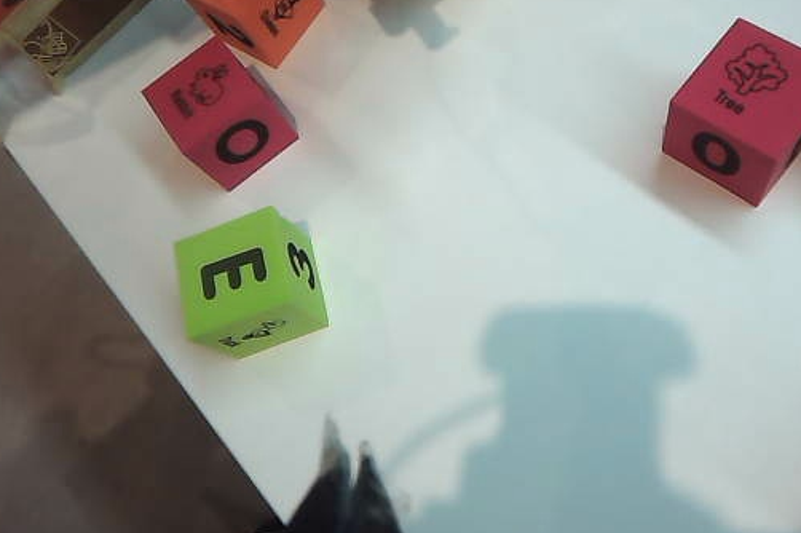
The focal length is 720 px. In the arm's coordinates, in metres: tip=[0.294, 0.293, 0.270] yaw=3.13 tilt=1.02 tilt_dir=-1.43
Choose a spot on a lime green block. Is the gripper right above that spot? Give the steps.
Lime green block: at (248, 272)
Going straight down, the gripper lands at: (530, 524)
Error right in the image ≈ -0.118 m
Error up in the image ≈ 0.100 m
Image right, in the arm's axes = (cos(yaw), sin(yaw)) = (cos(3.13), sin(3.13)) = (-1.000, 0.012)
Image up, in the arm's axes = (-sin(yaw), cos(yaw)) = (-0.012, -1.000)
Move = error right × image right + error up × image up = -0.118 × (-1.000, 0.012) + 0.100 × (-0.012, -1.000) = (0.117, -0.101) m
Target = tip + move = (0.294, 0.293) + (0.117, -0.101) = (0.411, 0.192) m
Distance to move = √(0.117² + (-0.101)²) = 0.155 m
Lined up (within 0.02 m)? 0.155 ≥ 0.02, so no
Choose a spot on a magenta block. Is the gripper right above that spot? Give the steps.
Magenta block: at (758, 96)
Going straight down, the gripper lands at: (530, 524)
Error right in the image ≈ 0.106 m
Error up in the image ≈ 0.163 m
Image right, in the arm's axes = (cos(yaw), sin(yaw)) = (cos(3.13), sin(3.13)) = (-1.000, 0.012)
Image up, in the arm's axes = (-sin(yaw), cos(yaw)) = (-0.012, -1.000)
Move = error right × image right + error up × image up = 0.106 × (-1.000, 0.012) + 0.163 × (-0.012, -1.000) = (-0.108, -0.162) m
Target = tip + move = (0.294, 0.293) + (-0.108, -0.162) = (0.186, 0.131) m
Distance to move = √((-0.108)² + (-0.162)²) = 0.195 m
Lined up (within 0.02 m)? 0.195 ≥ 0.02, so no
